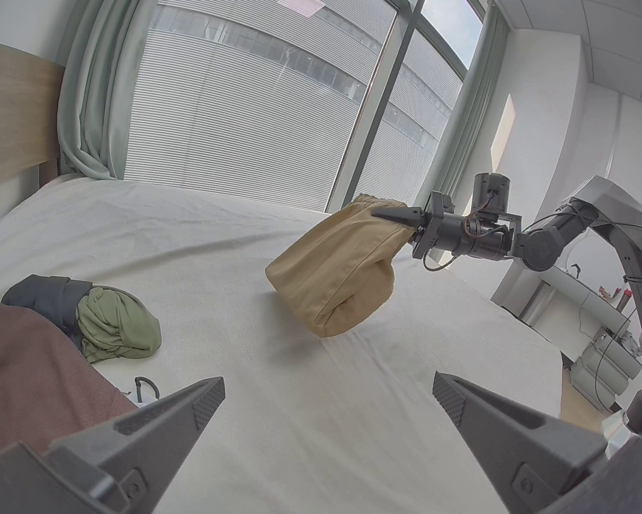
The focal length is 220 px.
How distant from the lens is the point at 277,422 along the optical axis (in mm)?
227

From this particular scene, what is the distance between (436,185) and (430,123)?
1.686ft

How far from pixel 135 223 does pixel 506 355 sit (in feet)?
3.705

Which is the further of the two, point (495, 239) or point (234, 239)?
point (234, 239)

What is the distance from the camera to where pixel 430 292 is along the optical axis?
0.762m

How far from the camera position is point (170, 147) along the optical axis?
0.941m

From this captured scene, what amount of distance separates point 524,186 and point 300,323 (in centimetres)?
213.9

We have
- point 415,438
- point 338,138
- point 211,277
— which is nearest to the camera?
point 415,438

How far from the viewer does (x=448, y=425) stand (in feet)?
0.898

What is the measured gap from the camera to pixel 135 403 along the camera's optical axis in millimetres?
168

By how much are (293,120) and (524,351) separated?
60.95 inches

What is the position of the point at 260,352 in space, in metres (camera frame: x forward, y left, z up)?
(0.314, 0.092, -0.144)

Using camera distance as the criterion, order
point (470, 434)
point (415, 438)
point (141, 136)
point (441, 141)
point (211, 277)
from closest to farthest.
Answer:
point (470, 434)
point (415, 438)
point (211, 277)
point (141, 136)
point (441, 141)

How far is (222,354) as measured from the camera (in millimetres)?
287

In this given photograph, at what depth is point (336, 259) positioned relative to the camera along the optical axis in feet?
0.992

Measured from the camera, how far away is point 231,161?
1.138m

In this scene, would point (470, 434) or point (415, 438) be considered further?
point (415, 438)

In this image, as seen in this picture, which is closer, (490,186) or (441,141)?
(490,186)

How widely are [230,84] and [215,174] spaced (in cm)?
48.5

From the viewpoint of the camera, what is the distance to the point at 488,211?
0.267 meters

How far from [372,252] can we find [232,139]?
115.7 centimetres

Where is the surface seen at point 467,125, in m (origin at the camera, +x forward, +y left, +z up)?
(1.568, -1.264, 1.159)

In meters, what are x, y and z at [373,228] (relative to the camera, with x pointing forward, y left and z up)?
(0.303, -0.072, 0.039)
